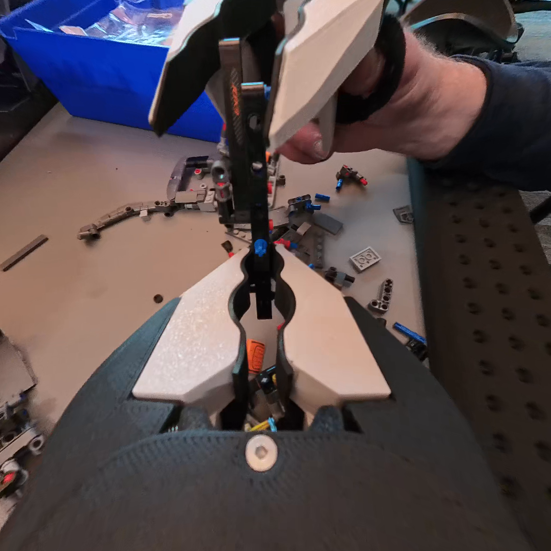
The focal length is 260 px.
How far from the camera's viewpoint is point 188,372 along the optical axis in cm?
6.7

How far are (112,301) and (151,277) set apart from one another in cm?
3.9

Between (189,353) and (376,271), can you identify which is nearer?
(189,353)

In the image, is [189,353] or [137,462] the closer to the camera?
[137,462]

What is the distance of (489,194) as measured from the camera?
256mm

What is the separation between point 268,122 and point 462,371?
7.85 inches

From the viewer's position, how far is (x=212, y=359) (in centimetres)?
7.1

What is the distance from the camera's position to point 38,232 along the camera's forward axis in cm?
26.0

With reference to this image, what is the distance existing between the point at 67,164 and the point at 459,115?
0.418 meters

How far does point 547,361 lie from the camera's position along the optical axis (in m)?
0.184

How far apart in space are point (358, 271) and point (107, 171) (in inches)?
12.28

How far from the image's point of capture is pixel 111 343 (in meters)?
0.207

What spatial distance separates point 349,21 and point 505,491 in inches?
9.27

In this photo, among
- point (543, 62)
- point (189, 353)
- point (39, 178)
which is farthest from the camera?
point (39, 178)

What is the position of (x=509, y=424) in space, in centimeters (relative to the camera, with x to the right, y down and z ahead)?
(14.3, 9.2, 16.6)

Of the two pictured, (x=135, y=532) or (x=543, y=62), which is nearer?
(x=135, y=532)

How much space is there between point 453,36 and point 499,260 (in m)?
0.239

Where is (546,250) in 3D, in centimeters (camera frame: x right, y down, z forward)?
(111.6, -10.6, 112.4)

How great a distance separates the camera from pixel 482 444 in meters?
0.161

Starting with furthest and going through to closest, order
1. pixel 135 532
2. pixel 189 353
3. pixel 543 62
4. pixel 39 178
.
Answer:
1. pixel 39 178
2. pixel 543 62
3. pixel 189 353
4. pixel 135 532

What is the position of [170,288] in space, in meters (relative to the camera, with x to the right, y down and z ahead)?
(-0.097, 0.012, 0.230)

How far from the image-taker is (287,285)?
101 millimetres

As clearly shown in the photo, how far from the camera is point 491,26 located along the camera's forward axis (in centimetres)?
29.1
